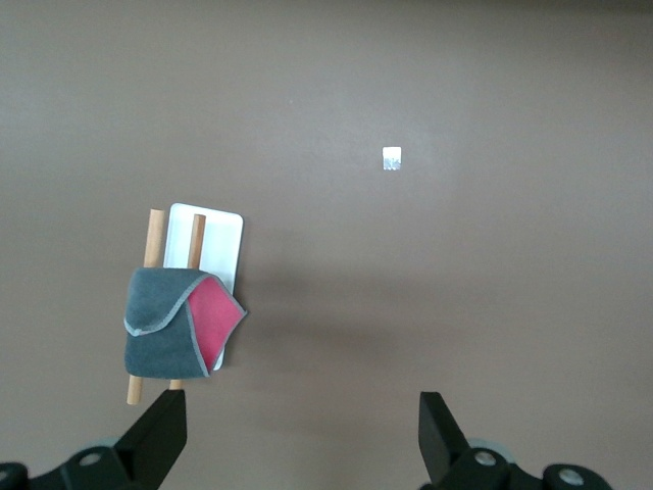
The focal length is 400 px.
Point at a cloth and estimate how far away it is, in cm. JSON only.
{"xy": [182, 315], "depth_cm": 46.7}
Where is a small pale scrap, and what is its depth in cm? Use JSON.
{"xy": [391, 152], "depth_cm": 55.7}
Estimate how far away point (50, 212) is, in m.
0.58
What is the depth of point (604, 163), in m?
0.55
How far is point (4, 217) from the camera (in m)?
0.59
